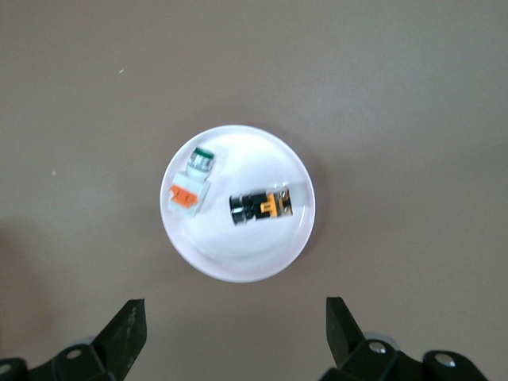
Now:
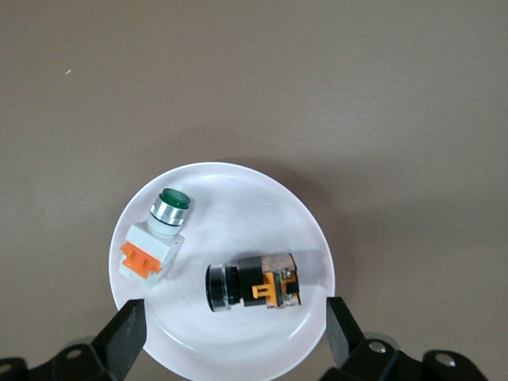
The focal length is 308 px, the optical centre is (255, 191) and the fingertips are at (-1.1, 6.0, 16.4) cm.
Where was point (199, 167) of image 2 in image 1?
[220, 130]
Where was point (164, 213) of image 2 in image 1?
[198, 163]
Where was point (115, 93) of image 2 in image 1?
[156, 83]
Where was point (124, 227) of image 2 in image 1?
[170, 176]
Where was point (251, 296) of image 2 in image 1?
[259, 211]
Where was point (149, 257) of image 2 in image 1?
[189, 194]
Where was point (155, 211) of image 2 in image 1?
[191, 162]
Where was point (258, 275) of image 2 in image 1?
[264, 196]
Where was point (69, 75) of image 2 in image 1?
[122, 73]
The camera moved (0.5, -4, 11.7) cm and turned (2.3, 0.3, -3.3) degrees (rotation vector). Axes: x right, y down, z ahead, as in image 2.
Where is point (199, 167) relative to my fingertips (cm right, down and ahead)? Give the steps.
In image 1: (220, 130)
Lens distortion: small
Corrected for the turn = (220, 130) rotated by (-2.3, -0.3, 3.3) degrees = (222, 141)
Parallax in y = 141 - 167 = -26 px
Pixels from centre = 141 - 191 = -50 px
Depth = (focal length * move down - pixels from centre * move ahead) / parallax = (308 * (-4) - (-50) * 11.7) / (-26) = (-1232 - (-585)) / (-26) = -647 / (-26) = 24.9 cm
Right of the camera = (x - centre x) * depth / focal length = (199 - 255) * 24.9 / 308 = -4.5 cm
Down from the camera = (y - centre y) * depth / focal length = (167 - 191) * 24.9 / 308 = -1.9 cm
Offset = (right, down, depth) - fingertips = (-4.5, -1.9, 24.9) - (-1.1, 6.0, 16.4) = (-3.4, -7.9, 8.5) cm
Would the fingertips close on that exact spot? no
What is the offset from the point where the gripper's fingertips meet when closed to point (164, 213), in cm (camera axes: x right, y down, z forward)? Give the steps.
In image 1: (198, 163)
Lens distortion: small
Corrected for the turn = (198, 163) rotated by (-2.3, -0.3, 3.3) degrees = (198, 172)
Parallax in y = 172 - 213 = -41 px
Pixels from centre = 172 - 191 = -19 px
Depth = (focal length * move down - pixels from centre * move ahead) / parallax = (308 * (-4) - (-19) * 11.7) / (-41) = (-1232 - (-222.3)) / (-41) = -1009.7 / (-41) = 24.6 cm
Right of the camera = (x - centre x) * depth / focal length = (164 - 255) * 24.6 / 308 = -7.3 cm
Down from the camera = (y - centre y) * depth / focal length = (213 - 191) * 24.6 / 308 = 1.8 cm
Offset = (right, down, depth) - fingertips = (-7.3, 1.8, 24.6) - (-1.1, 6.0, 16.4) = (-6.2, -4.2, 8.2) cm
Would the fingertips close on that exact spot? no
